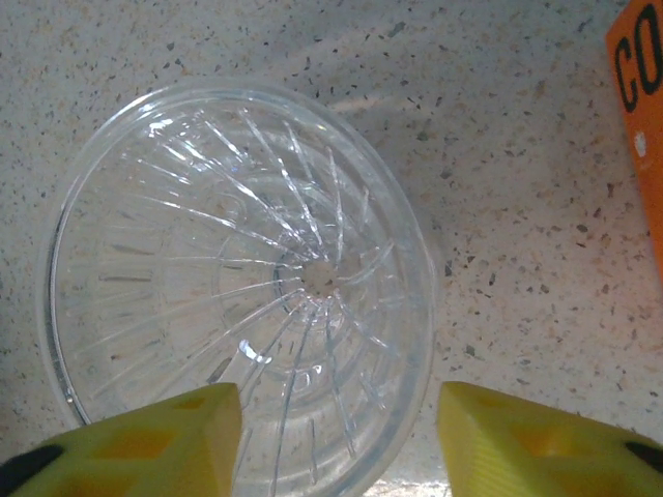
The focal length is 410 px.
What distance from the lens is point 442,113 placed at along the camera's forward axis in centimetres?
15.4

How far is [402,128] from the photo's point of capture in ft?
0.523

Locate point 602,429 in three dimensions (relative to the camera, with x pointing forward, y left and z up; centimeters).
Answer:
(6.7, -4.5, -2.9)

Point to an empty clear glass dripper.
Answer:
[239,281]

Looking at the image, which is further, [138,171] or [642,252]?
[138,171]

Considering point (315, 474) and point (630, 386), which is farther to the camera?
point (315, 474)

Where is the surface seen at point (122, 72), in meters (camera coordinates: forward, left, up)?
(0.202, 0.106, 0.090)

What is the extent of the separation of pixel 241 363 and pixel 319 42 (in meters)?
0.143

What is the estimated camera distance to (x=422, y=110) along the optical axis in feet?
0.514

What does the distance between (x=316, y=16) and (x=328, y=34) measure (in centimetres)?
1.0

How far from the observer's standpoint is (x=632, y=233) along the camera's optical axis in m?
0.136

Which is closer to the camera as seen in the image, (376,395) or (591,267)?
(591,267)

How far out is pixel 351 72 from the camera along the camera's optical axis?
0.165 m

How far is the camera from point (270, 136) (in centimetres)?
17.7

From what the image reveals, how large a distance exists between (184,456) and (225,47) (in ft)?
0.578

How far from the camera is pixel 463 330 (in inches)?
6.07

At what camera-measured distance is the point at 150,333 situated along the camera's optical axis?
0.203m

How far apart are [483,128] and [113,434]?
5.74 inches
